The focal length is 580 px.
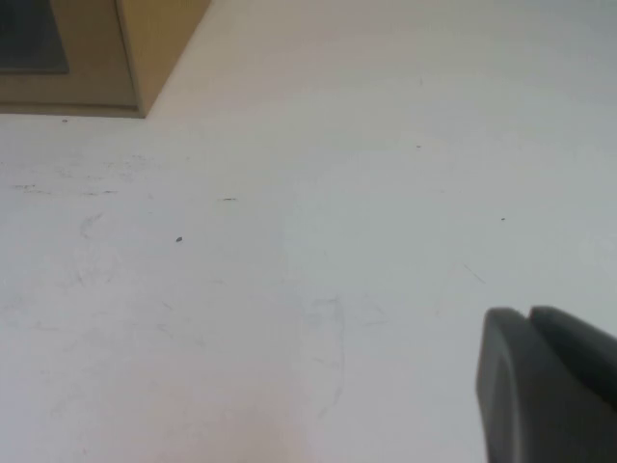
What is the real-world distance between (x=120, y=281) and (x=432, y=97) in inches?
11.54

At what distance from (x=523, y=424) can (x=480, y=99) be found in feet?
1.43

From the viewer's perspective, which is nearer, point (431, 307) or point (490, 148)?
point (431, 307)

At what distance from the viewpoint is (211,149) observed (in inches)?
16.66

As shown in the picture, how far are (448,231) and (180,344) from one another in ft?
0.56

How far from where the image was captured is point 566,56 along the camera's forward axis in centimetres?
53.0

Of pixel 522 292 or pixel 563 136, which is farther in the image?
pixel 563 136

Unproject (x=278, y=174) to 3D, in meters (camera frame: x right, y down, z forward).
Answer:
(-0.015, -0.044, 0.398)

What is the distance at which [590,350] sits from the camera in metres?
0.09

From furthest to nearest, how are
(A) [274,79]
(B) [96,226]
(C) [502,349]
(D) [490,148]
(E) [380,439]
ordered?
(A) [274,79] → (D) [490,148] → (B) [96,226] → (E) [380,439] → (C) [502,349]

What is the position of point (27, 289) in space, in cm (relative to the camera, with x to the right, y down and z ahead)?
(-14.8, 2.8, 31.8)

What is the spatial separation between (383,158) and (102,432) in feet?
0.84

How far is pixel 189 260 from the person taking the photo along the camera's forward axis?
33.3 cm

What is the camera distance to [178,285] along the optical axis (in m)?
0.32

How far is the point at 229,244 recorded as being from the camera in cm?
34.3

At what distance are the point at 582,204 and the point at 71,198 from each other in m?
0.32

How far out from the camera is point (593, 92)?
1.565ft

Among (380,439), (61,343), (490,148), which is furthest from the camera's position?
(490,148)

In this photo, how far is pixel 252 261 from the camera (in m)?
0.33

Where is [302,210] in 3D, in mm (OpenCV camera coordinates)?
(1, -17, 366)

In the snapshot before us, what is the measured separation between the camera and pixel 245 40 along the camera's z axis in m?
0.57

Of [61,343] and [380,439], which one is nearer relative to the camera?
[380,439]

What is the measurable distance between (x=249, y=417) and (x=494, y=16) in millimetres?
515
